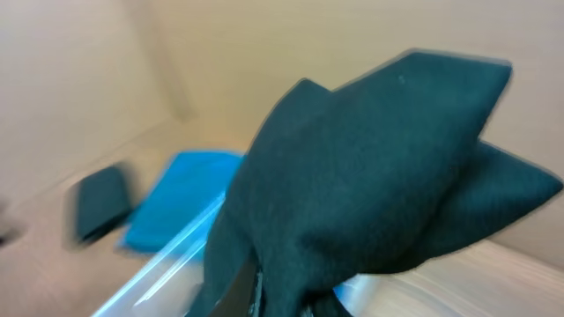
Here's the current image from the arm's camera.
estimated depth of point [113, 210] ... 668 millimeters
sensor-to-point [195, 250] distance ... 457 millimeters
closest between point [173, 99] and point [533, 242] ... Point [533, 242]
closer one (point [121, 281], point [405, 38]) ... Point [405, 38]
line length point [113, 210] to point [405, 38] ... 699 millimeters
